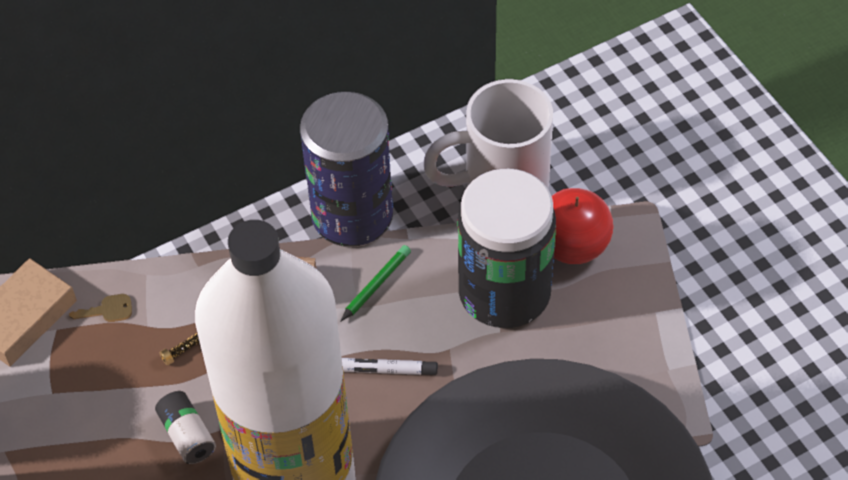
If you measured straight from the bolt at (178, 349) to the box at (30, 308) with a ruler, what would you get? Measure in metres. 0.12
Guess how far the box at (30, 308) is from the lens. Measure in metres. 1.37
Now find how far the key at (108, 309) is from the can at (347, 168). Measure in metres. 0.23
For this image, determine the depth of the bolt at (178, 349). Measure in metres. 1.36
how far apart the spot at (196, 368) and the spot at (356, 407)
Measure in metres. 0.13
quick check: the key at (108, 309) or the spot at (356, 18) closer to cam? key at (108, 309)
